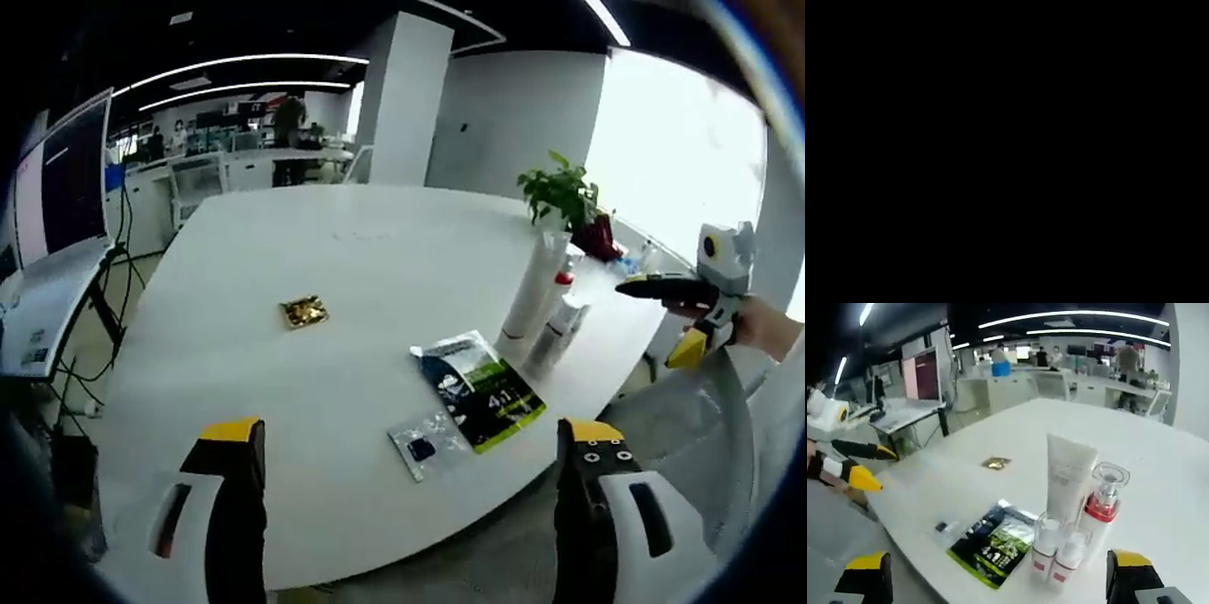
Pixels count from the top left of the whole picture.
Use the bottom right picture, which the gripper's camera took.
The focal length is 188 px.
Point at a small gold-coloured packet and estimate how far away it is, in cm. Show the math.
Location: (996, 462)
Edge pixels: (982, 463), (1008, 463)
Size in pixels = 1008 - 982 = 26 px
Actual size ≈ 7.5 cm
Depth = focal length · actual size / size in pixels = 188 · 7.5 / 26 = 54.2 cm
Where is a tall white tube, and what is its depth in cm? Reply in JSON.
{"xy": [1068, 479], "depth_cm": 19.2}
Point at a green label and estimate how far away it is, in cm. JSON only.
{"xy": [992, 545], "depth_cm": 29.7}
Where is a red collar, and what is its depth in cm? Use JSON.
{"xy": [1101, 503], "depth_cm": 17.3}
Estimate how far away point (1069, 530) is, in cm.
17.1
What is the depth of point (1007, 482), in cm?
44.6
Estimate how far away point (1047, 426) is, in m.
0.73
